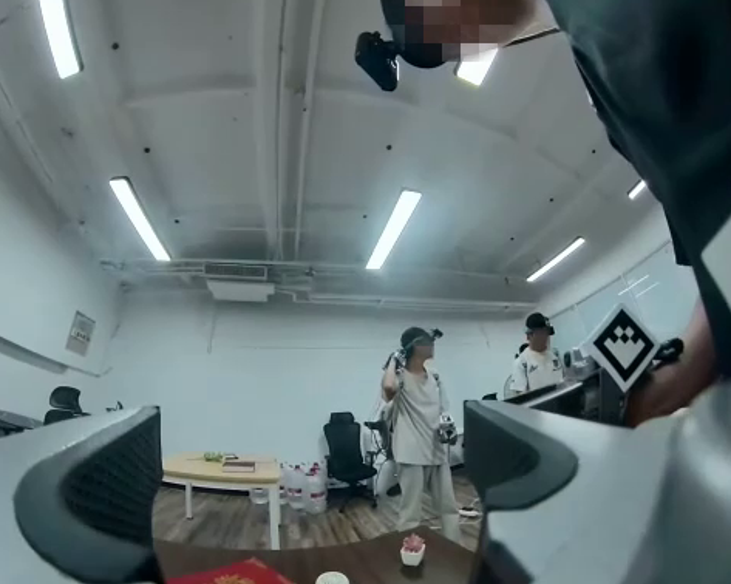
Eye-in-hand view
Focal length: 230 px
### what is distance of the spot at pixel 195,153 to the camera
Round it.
1.8 m

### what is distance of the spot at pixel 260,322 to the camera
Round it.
3.4 m

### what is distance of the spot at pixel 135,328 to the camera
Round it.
2.6 m

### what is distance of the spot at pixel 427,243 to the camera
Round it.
4.0 m

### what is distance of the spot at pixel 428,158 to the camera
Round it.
2.6 m

